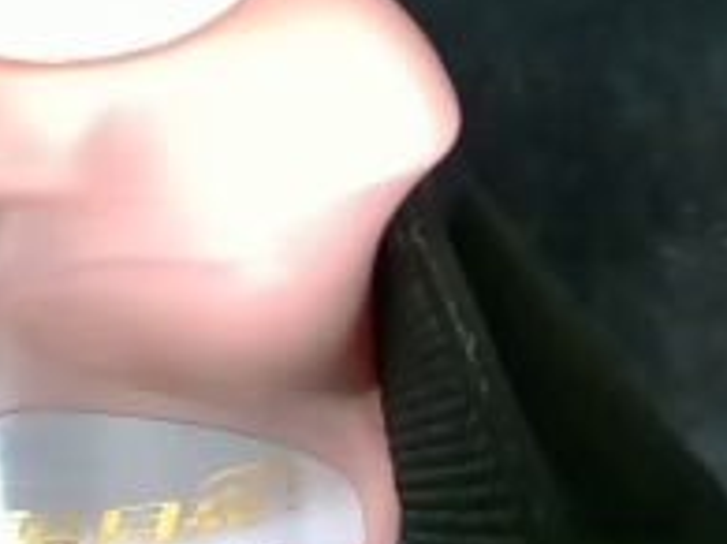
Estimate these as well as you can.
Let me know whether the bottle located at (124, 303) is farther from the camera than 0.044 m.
yes
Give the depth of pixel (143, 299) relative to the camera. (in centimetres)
9.8
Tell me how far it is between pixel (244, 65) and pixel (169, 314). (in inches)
0.8
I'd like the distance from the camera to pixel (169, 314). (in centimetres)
10.0
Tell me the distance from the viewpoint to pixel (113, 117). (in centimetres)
9.1
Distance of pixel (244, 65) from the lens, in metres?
0.094
